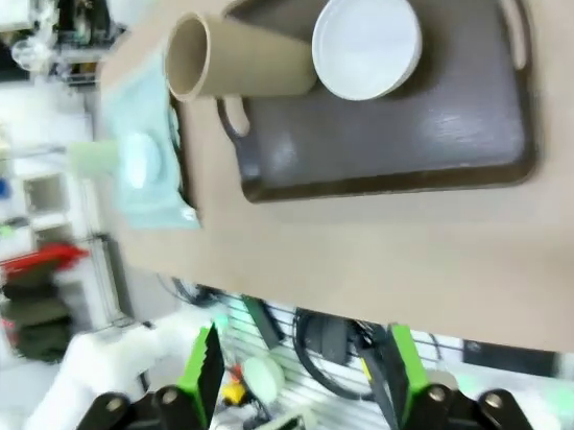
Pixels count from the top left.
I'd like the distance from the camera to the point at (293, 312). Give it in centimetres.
around 78cm
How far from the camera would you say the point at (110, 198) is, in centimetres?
around 361cm
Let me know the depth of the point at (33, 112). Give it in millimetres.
around 3113mm
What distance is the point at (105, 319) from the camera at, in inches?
around 155in
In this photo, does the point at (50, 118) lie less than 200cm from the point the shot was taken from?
no
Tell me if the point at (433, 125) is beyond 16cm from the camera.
yes
